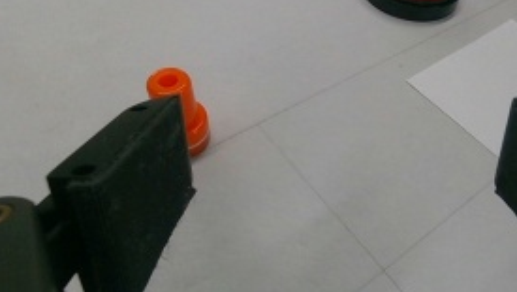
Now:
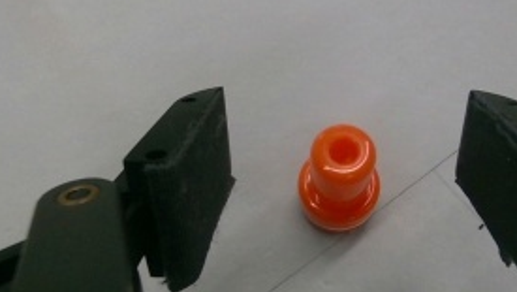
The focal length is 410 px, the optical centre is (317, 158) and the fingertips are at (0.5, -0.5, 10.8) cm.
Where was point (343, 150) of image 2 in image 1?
[169, 82]
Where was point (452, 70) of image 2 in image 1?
[286, 66]
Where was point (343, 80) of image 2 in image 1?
[203, 67]
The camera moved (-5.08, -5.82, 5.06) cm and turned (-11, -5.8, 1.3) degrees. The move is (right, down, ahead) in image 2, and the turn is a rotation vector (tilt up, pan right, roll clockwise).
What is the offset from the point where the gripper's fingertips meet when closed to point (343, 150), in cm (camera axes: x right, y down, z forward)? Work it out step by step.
In image 1: (169, 82)
Lens distortion: small
Corrected for the turn = (169, 82) rotated by (11, 5.8, -1.3) degrees = (205, 3)
Shift in y = 3 - 150 = -147 px
Pixels from centre = 3 - 158 = -155 px
Depth = (focal length * move down - pixels from centre * move ahead) / shift = (410 * (-5.82) - (-155) * 5.06) / (-147) = (-2386.2 - (-784.3)) / (-147) = -1601.9 / (-147) = 10.9 cm
Right of the camera = (x - centre x) * depth / focal length = (343 - 317) * 10.9 / 410 = 0.7 cm
Down from the camera = (y - centre y) * depth / focal length = (150 - 158) * 10.9 / 410 = -0.2 cm
From the fingertips = (right, down, depth) - fingertips = (0.7, -0.2, 10.9) - (0.5, -0.5, 10.8) = (0.2, 0.3, 0.1) cm
Would closing now pinch that exact spot? yes
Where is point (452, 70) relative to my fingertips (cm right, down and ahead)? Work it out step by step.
In image 1: (286, 66)
Lens distortion: small
Corrected for the turn = (286, 66) rotated by (11, 5.8, -1.3) degrees = (324, -21)
Shift in x = 324 - 452 = -128 px
Pixels from centre = 324 - 317 = 7 px
Depth = (focal length * move right - pixels from centre * move ahead) / shift = (410 * (-5.08) - 7 * 5.06) / (-128) = (-2082.8 - 35.42) / (-128) = -2118.22 / (-128) = 16.5 cm
Right of the camera = (x - centre x) * depth / focal length = (452 - 317) * 16.5 / 410 = 5.4 cm
Down from the camera = (y - centre y) * depth / focal length = (70 - 158) * 16.5 / 410 = -3.5 cm
From the fingertips = (right, down, depth) - fingertips = (5.4, -3.5, 16.5) - (0.5, -0.5, 10.8) = (4.9, -3.0, 5.7) cm
Would closing now pinch that exact spot? no
